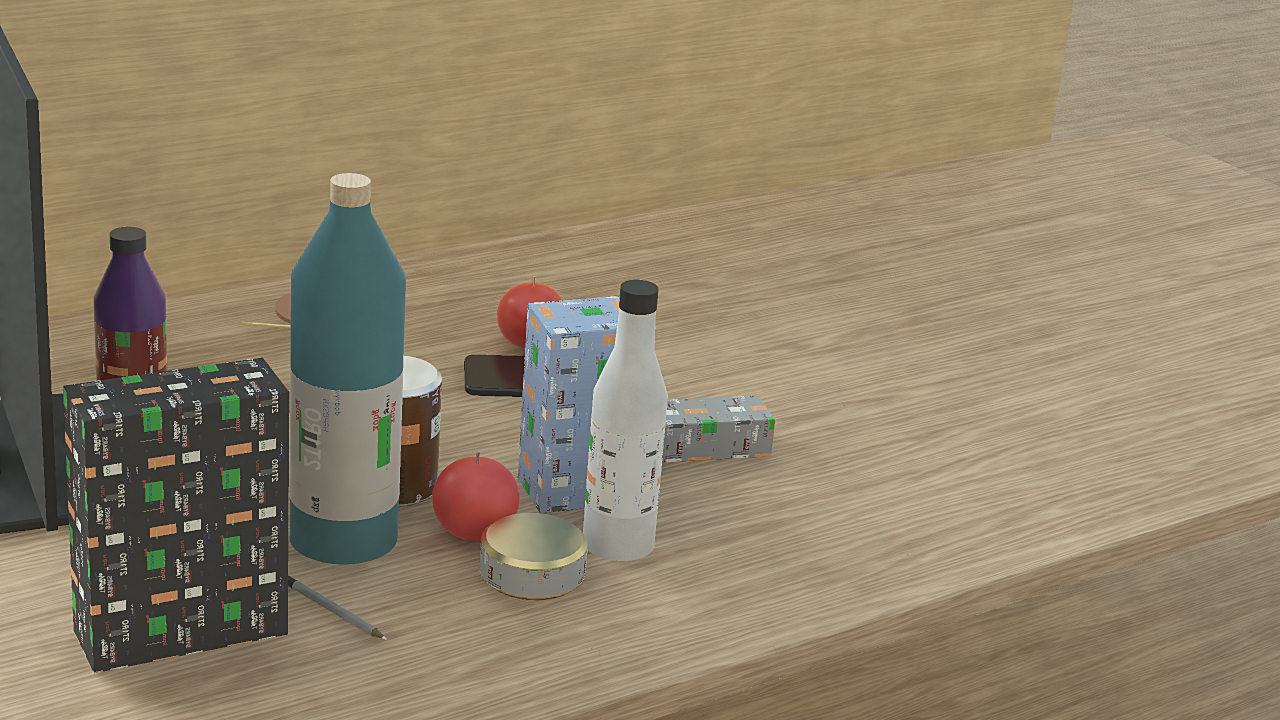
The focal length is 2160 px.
camera to the pen located at 334,608 distance pls
Use a full sentence. -> In this image, the depth of the pen located at 334,608 is roughly 5.4ft.
How far from the pen located at 334,608 is point 442,141? Use a full sentence. -> The Euclidean distance from point 442,141 to the pen located at 334,608 measures 3.1ft.
Distance to point 887,334 exceeds distance to point 336,546 by how much? Use a full sentence. -> Subtracting the depth of point 336,546 from that of point 887,334 gives 1.6ft.
Out of the bottle located at 346,384 and point 442,141, which one is the farther away? Use a full sentence. -> Between the bottle located at 346,384 and point 442,141, the one lying at greater depth is point 442,141.
